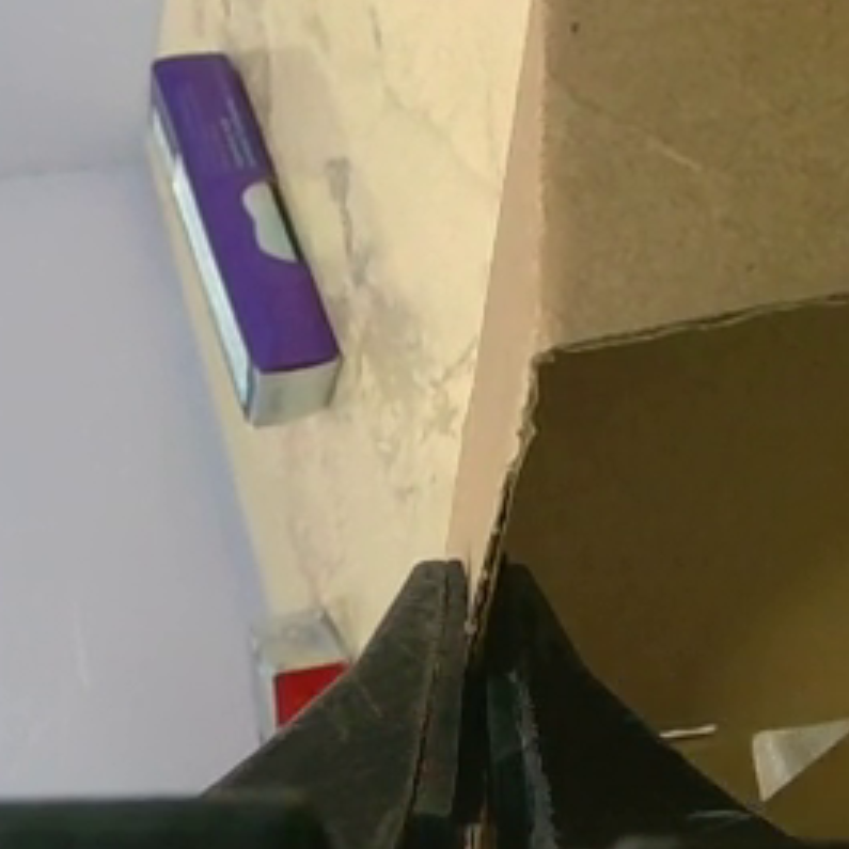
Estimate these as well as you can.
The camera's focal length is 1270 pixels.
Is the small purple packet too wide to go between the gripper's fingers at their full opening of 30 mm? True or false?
true

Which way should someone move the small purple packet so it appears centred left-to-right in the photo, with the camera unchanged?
right

